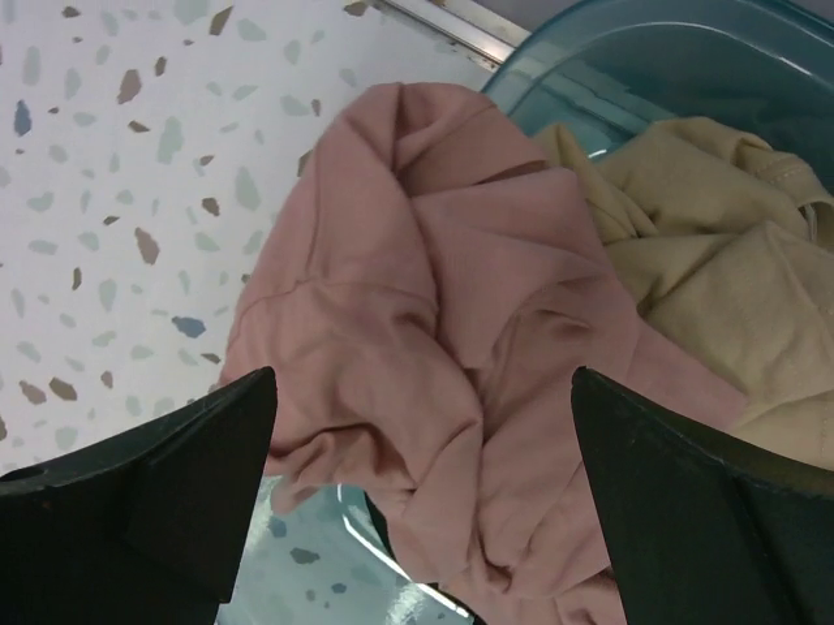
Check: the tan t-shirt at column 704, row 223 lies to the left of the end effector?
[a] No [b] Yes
a
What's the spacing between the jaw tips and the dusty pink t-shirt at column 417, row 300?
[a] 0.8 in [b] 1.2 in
b
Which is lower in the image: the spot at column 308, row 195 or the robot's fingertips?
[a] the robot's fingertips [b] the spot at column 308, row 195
a
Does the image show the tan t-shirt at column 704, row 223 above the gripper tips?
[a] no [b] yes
b
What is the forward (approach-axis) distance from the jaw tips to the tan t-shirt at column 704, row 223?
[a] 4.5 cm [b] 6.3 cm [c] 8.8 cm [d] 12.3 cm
c
